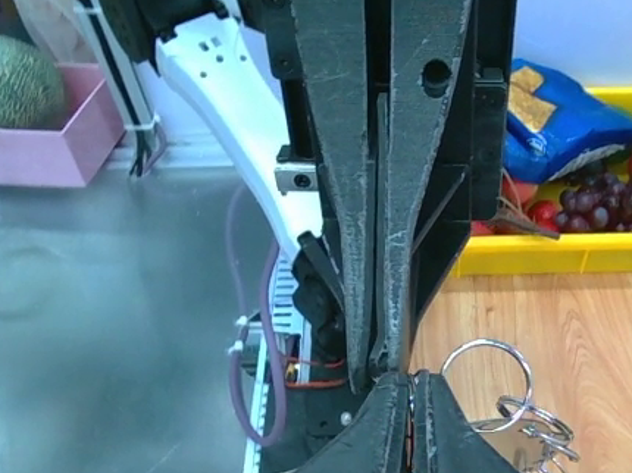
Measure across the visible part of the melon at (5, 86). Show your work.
Actual size ≈ 10.2 cm
Edges: (5, 35), (5, 128)
Size in the image = 128 − 35 = 93 px
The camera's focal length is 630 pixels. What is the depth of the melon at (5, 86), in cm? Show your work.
Depth = focal length × actual size ÷ size in the image = 630 × 10.2 ÷ 93 = 69.1 cm
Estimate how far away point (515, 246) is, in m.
0.594
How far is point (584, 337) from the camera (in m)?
0.599
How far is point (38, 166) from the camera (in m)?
0.686
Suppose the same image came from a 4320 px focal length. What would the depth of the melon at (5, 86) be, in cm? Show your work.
Depth = focal length × actual size ÷ size in the image = 4320 × 10.2 ÷ 93 = 473.8 cm
